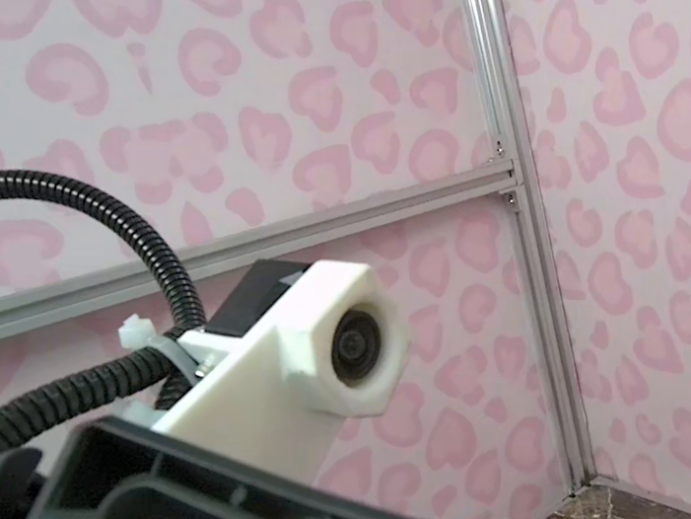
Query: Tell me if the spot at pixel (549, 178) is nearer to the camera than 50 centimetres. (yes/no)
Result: no
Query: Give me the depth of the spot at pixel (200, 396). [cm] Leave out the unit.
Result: 15.3
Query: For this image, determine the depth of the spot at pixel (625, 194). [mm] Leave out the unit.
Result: 699
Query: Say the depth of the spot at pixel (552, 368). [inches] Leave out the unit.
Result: 32.9
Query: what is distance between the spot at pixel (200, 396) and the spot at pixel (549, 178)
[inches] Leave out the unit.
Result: 28.4
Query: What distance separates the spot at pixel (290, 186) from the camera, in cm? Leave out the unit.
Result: 73.9
